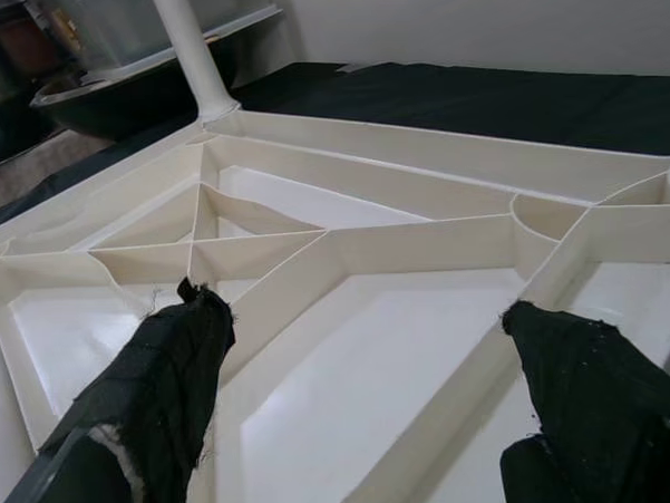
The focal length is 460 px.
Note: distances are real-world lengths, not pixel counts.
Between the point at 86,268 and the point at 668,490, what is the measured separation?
33.4cm

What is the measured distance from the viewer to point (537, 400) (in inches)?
3.51

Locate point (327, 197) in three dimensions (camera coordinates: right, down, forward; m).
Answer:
(-0.005, -0.037, 0.320)

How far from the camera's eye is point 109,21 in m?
0.62

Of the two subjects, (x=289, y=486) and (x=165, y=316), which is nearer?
(x=165, y=316)

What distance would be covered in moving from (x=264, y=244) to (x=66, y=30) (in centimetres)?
66.8

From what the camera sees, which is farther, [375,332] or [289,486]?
[375,332]

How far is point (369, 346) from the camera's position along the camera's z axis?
0.20 metres

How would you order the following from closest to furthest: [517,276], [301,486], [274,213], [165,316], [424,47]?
[165,316] → [301,486] → [517,276] → [274,213] → [424,47]

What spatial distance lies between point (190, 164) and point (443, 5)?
335mm

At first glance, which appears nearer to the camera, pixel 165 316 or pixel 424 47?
pixel 165 316

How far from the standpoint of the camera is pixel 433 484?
13.8cm

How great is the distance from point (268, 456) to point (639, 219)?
0.17m

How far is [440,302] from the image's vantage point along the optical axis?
0.21 m

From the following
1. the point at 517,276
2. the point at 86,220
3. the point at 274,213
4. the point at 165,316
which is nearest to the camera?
the point at 165,316

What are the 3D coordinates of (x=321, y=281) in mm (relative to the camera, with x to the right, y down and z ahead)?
(-7, 16, 234)

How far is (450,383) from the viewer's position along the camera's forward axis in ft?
0.47

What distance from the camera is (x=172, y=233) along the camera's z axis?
0.35 meters

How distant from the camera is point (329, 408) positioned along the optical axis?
18.6 cm

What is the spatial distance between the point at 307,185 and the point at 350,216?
7.4 cm

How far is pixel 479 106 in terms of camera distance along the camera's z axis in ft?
1.32

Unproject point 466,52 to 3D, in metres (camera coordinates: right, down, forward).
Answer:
(0.152, -0.230, 0.528)

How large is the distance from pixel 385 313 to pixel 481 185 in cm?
8.3
